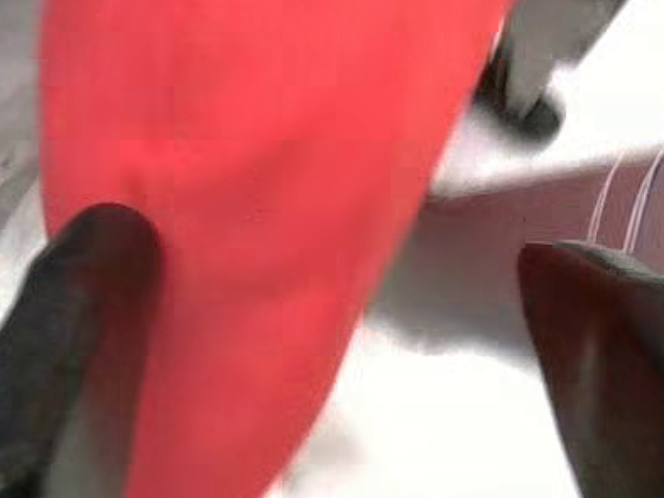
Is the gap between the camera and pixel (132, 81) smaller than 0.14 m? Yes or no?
yes

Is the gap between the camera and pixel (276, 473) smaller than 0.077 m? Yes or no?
no

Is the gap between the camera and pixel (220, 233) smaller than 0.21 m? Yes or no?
yes

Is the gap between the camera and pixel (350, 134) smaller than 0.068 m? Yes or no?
no

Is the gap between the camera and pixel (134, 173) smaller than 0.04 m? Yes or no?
no

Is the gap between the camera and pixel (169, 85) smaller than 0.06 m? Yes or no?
no

